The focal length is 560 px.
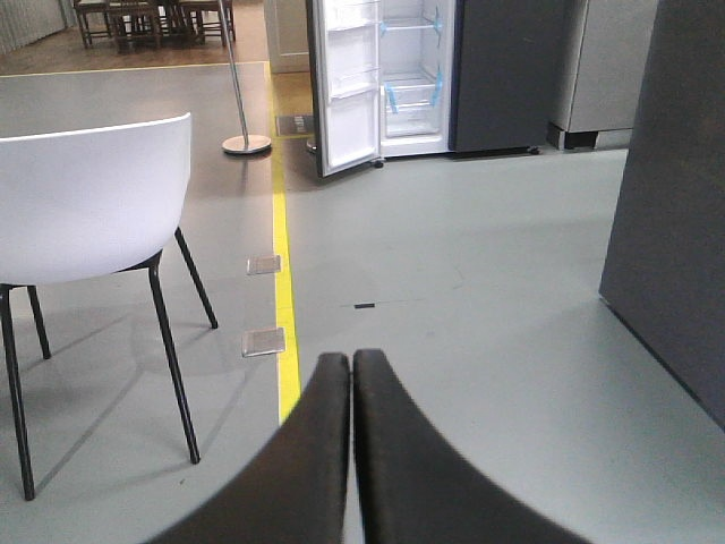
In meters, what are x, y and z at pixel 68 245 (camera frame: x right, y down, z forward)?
(-0.487, -0.007, 0.983)

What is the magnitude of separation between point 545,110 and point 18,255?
2.450m

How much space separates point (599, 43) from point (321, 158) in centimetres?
141.5

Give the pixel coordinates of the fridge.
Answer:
[414, 79]

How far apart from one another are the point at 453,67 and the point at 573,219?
961 mm

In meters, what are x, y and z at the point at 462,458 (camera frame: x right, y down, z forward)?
(0.015, 0.028, 0.076)

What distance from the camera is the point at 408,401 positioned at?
0.092 metres

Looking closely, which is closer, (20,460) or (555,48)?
(20,460)

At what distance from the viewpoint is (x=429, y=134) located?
2869 millimetres

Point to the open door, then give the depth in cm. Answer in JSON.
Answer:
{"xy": [346, 95], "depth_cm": 242.5}

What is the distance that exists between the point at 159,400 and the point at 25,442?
1.087 ft

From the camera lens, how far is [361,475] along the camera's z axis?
9.5cm

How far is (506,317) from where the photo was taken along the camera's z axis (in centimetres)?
164.3

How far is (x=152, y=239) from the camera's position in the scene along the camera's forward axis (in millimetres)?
1091

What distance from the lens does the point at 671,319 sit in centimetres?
140.4

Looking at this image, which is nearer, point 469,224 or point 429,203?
point 469,224

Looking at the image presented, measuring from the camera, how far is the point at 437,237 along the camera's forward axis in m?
2.096

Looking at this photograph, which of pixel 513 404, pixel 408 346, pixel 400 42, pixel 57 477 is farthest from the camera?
pixel 400 42

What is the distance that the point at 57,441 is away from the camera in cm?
130.1
